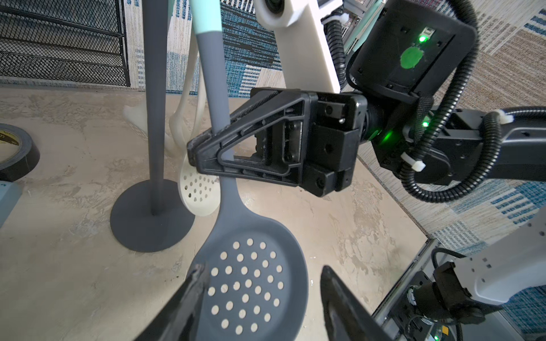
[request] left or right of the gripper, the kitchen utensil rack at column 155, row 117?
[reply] Left
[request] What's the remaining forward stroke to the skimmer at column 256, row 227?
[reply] 4.7 centimeters
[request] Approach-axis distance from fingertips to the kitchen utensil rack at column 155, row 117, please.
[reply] 14.0 centimeters
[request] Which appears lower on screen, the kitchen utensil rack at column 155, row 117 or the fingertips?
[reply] The fingertips
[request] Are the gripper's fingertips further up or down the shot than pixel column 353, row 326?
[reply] Up
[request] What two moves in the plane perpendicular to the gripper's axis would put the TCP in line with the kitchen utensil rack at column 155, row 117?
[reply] 11.4 centimeters to the left; 3.9 centimeters up
